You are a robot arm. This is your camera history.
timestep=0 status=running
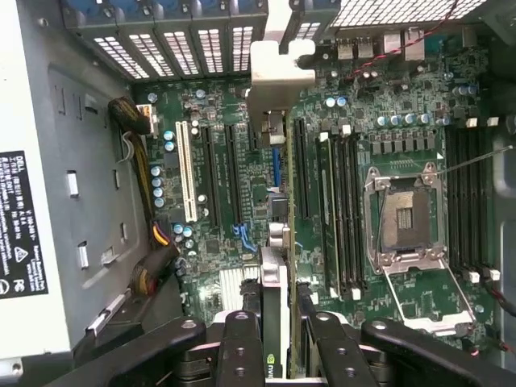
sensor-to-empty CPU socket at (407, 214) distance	0.300m
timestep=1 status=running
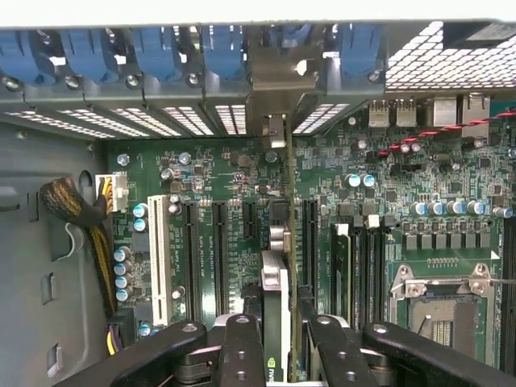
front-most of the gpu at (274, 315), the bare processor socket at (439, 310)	the gpu
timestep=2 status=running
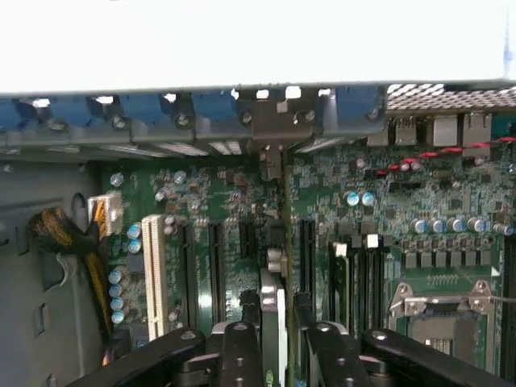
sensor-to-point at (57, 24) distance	0.059m
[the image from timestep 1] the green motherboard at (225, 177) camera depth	0.218m
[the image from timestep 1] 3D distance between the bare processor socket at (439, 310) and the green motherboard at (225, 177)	0.179m
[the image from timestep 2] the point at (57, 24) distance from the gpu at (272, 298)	0.130m
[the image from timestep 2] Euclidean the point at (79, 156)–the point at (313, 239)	0.143m
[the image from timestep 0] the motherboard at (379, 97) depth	0.290m
